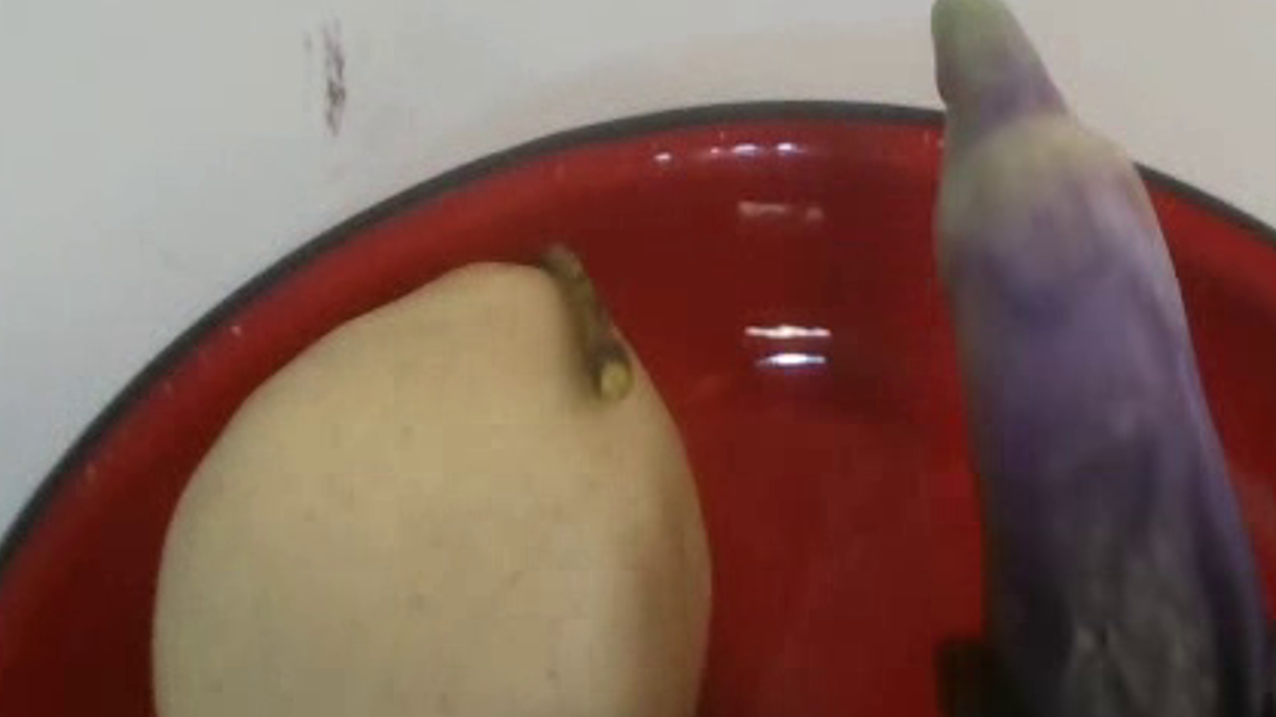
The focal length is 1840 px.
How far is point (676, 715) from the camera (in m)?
0.233
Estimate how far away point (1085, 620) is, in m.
0.158
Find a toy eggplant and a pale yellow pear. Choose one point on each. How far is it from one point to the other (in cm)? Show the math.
Toy eggplant: pixel (1109, 504), depth ≈ 16.0 cm
Pale yellow pear: pixel (435, 608), depth ≈ 21.7 cm
Gap across the image ≈ 7.1 cm
Depth gap = 21.7 − 16.0 = 5.7 cm
Straight-line distance = √(gap across the image² + depth gap²) = √(7.1² + 5.7²) = 9.1 cm
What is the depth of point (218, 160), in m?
0.300
